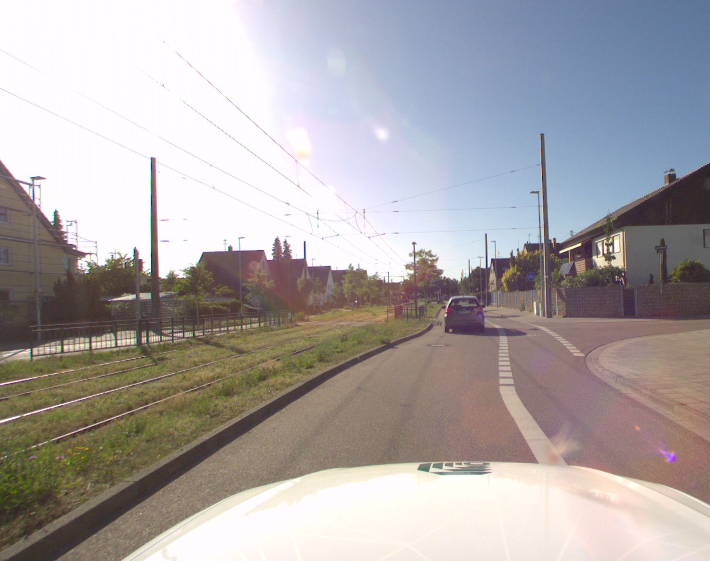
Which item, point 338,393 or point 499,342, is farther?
point 499,342

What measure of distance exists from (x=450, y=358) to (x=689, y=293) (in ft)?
63.4

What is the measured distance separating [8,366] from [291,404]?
9.40 meters

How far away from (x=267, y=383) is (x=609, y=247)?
23966 millimetres

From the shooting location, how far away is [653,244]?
26.0 m

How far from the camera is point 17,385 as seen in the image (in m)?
10.2

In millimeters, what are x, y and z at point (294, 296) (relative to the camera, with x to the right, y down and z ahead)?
(-8151, 2429, 69538)

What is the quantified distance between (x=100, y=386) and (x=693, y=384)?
10.3 meters

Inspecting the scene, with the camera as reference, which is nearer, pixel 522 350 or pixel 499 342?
pixel 522 350

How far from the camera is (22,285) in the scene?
3610 cm

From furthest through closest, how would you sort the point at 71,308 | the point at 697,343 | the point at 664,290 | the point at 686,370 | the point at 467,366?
the point at 71,308 → the point at 664,290 → the point at 697,343 → the point at 467,366 → the point at 686,370

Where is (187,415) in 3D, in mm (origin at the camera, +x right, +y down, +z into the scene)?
(-2037, 1718, 6193)

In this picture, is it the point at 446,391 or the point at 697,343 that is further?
the point at 697,343

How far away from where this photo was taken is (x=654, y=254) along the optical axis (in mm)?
25953

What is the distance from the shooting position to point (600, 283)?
2415 cm

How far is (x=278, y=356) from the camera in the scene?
12.6 meters

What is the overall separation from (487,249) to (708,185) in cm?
3910

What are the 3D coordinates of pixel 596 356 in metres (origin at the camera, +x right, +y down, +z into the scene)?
(5.90, 1.83, 9.76)

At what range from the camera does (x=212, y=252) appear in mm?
71893

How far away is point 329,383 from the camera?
8012mm

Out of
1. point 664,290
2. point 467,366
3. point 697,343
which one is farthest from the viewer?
point 664,290

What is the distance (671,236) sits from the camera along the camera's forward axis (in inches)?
1014

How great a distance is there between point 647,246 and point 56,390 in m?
30.1
